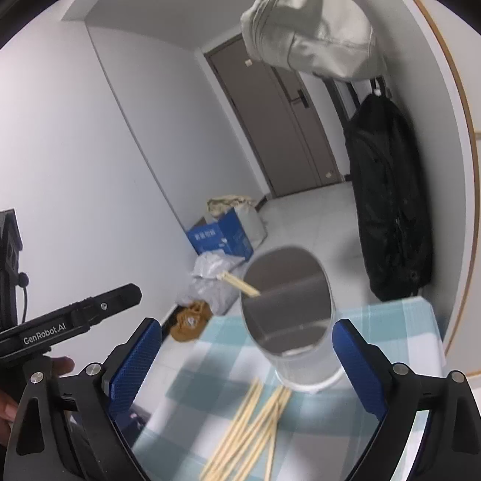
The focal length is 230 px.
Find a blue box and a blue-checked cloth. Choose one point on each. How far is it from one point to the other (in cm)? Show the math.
Blue box: pixel (226, 234), depth: about 143.4 cm
Blue-checked cloth: pixel (325, 430), depth: about 21.4 cm
Gap across the image: about 42.8 cm
Depth gap = 143.4 - 21.4 = 122.0 cm
Straight-line distance = sqrt(gap across the image^2 + depth gap^2) = sqrt(42.8^2 + 122.0^2) = 129.3 cm
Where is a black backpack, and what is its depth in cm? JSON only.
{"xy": [388, 182], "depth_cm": 31.6}
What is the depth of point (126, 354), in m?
0.078
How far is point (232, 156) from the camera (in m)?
2.187
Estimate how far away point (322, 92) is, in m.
1.752
